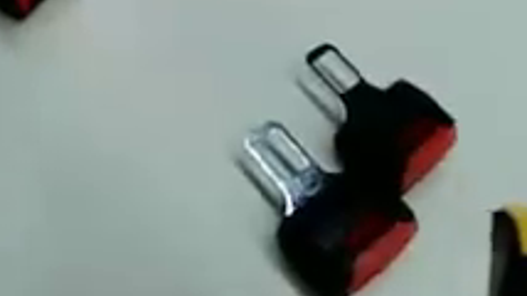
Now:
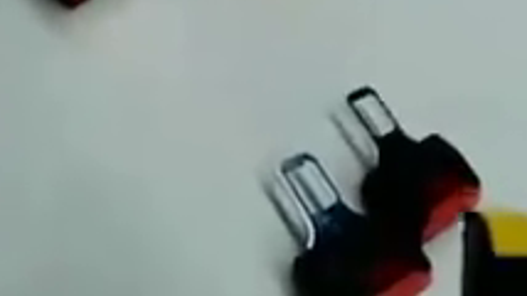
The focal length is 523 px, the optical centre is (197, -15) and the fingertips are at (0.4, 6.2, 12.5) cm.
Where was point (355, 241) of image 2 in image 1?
[334, 201]
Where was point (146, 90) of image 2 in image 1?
[105, 87]
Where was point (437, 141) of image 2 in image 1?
[404, 87]
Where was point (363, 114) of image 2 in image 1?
[324, 72]
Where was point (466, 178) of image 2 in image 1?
[439, 121]
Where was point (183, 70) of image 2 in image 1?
[138, 60]
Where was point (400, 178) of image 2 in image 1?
[371, 131]
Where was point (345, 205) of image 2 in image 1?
[319, 167]
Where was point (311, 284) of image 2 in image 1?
[297, 250]
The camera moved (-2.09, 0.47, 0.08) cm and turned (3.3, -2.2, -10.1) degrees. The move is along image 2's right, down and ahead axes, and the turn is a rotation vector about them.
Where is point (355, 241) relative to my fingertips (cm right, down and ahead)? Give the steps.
In image 1: (334, 201)
Lens distortion: too large to triangulate
Depth ≈ 19.4 cm
Right of the camera ≈ 6.6 cm
Down from the camera ≈ 10.7 cm
Offset = (right, down, depth) − fingertips = (6.6, 10.7, 19.4) − (0.4, 6.2, 12.5) = (6.2, 4.5, 6.9) cm
Would the fingertips close on that exact spot? no
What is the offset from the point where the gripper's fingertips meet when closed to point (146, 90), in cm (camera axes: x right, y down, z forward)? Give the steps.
In image 1: (105, 87)
Lens distortion: small
Corrected for the turn = (105, 87) rotated by (-3.3, 2.2, 10.1) degrees = (105, 102)
Shift in x = 105 − 146 = -41 px
Pixels from centre = 105 − 197 = -92 px
Depth = (focal length × move right − pixels from centre × move ahead) ÷ shift = (523 × (-2.09) − (-92) × 0.08) ÷ (-41) = (-1093.07 − (-7.36)) ÷ (-41) = -1085.71 ÷ (-41) = 26.5 cm
Right of the camera = (x − centre x) × depth ÷ focal length = (146 − 197) × 26.5 ÷ 523 = -2.6 cm
Down from the camera = (y − centre y) × depth ÷ focal length = (90 − (-15)) × 26.5 ÷ 523 = 5.3 cm
Offset = (right, down, depth) − fingertips = (-2.6, 5.3, 26.5) − (0.4, 6.2, 12.5) = (-3.0, -0.9, 14.0) cm
Would the fingertips close on that exact spot? no
